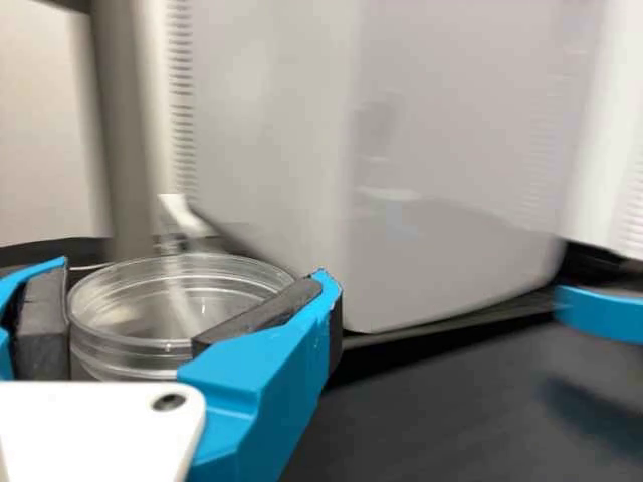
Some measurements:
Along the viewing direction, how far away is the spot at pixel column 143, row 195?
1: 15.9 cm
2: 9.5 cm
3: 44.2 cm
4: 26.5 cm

4

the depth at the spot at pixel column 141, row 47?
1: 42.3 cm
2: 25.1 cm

2

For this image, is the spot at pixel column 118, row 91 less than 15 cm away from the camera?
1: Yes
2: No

2

